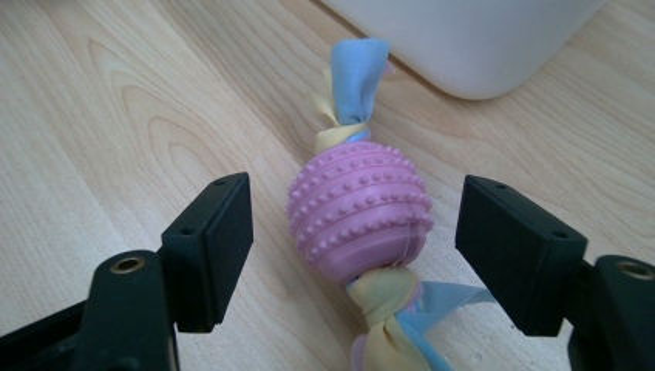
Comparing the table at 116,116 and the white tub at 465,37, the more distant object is the table.
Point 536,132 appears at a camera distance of 186 millimetres.
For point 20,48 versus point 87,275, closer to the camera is point 87,275.
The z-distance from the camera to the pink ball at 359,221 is 111 millimetres.
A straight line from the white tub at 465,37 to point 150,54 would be 179 millimetres long.
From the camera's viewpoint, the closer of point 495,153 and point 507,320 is point 507,320.
